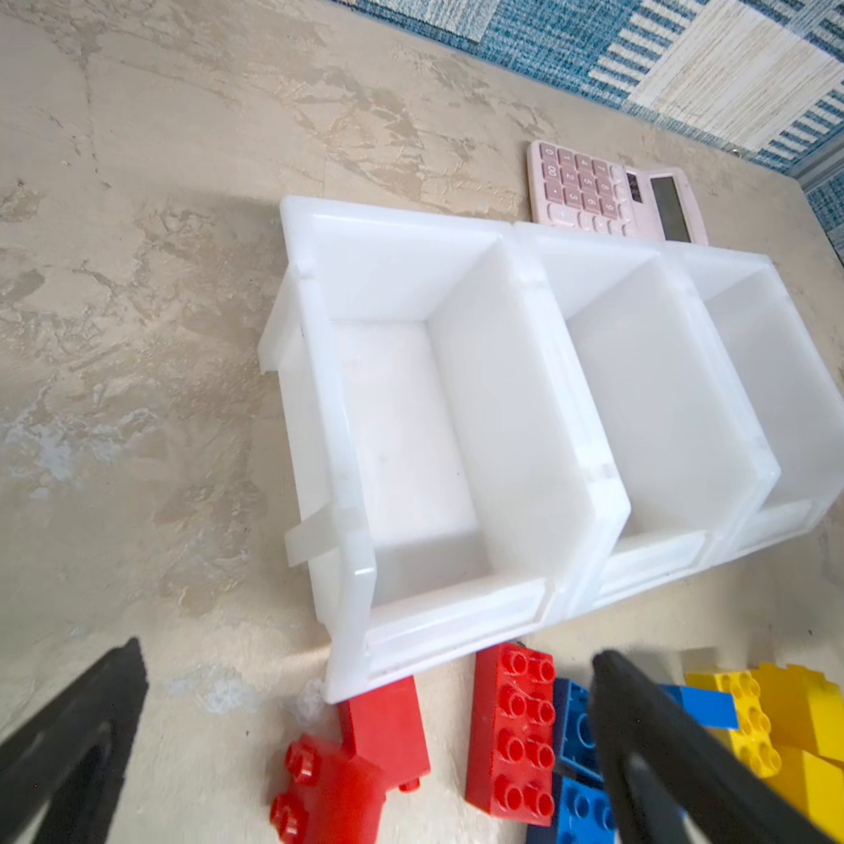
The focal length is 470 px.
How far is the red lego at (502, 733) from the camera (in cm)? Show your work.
Physical size ≈ 3.7 cm
Opposite edges: (471, 732), (551, 736)
Size in pixels = √((551 − 471)² + (736 − 732)²) = 80 px
Depth = focal length × physical size / size in pixels = 470 × 3.7 / 80 = 21.7 cm
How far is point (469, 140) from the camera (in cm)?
39.4
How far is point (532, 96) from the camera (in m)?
0.459
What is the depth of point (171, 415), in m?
0.223
